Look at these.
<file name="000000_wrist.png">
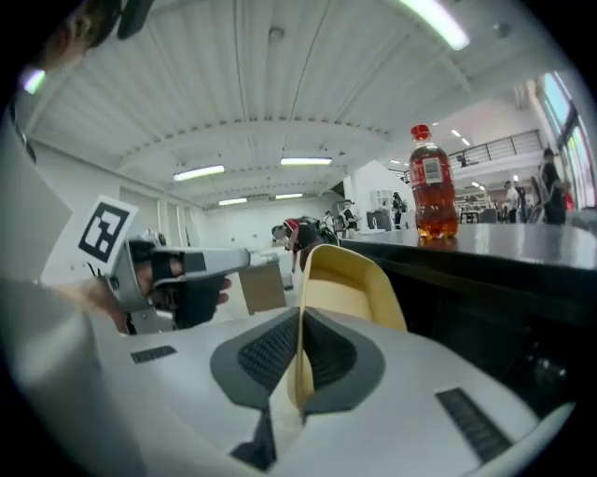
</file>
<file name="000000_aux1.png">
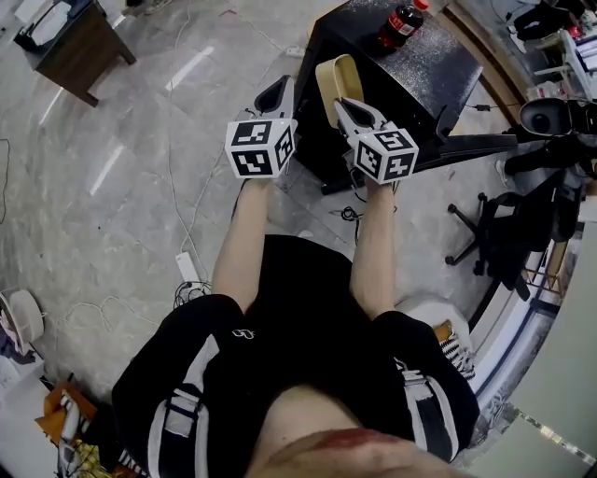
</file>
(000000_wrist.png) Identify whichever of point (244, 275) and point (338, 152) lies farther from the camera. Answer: Point (338, 152).
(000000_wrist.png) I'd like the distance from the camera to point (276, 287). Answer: 4.9 ft.
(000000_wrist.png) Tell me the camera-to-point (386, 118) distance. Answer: 5.9 ft.
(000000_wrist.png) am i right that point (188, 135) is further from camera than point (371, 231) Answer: No.
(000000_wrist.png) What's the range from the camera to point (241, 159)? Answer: 9.3 ft.
